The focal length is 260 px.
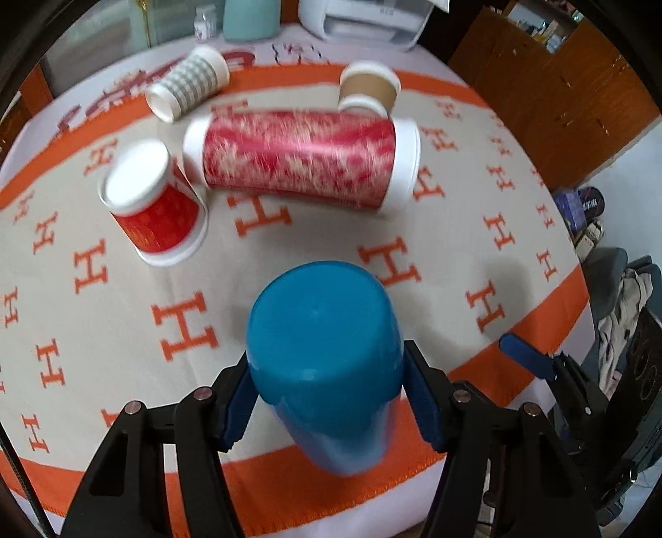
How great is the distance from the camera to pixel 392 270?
21.3 centimetres

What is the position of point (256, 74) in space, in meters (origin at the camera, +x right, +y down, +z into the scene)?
(-0.105, -0.296, 0.265)

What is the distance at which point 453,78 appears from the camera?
1.332 ft

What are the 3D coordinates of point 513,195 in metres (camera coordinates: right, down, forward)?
(0.280, -0.129, 0.297)

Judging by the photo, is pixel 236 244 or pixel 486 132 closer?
pixel 236 244

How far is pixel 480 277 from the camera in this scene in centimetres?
23.3

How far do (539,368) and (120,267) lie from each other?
35.7 cm

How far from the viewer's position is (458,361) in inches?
7.93

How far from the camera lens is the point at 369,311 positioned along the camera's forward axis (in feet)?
0.300

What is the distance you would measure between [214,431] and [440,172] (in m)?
0.320

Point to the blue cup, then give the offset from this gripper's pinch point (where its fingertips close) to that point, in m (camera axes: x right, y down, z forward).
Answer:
(327, 352), offset (0.000, -0.011, -0.049)

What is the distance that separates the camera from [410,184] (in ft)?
0.530

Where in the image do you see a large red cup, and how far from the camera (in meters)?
[297,158], 0.154 meters

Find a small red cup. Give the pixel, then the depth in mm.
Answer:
(155, 206), 123 mm

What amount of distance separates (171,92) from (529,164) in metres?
0.602

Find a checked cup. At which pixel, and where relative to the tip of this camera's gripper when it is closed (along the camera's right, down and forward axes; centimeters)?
[190,82], offset (-15.1, -25.1, 5.3)

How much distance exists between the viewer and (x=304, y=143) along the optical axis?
150 millimetres

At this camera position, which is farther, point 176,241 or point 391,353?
point 176,241

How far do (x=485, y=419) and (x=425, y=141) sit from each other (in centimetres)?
32.3

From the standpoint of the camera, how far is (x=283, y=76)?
0.893 ft

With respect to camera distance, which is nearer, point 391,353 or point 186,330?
point 391,353

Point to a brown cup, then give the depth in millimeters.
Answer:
(368,88), 209 millimeters
